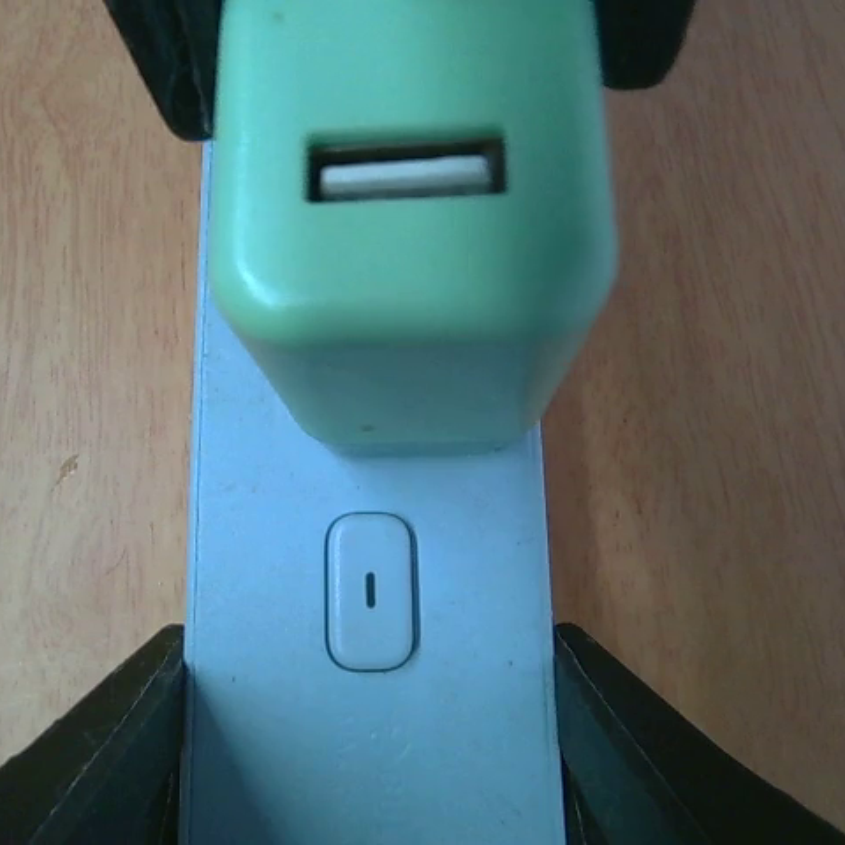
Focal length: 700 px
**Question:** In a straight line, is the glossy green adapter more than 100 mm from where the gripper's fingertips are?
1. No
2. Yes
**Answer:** 1

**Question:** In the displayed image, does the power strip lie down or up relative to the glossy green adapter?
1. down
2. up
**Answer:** 1

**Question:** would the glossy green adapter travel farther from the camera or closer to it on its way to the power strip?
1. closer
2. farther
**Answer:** 2

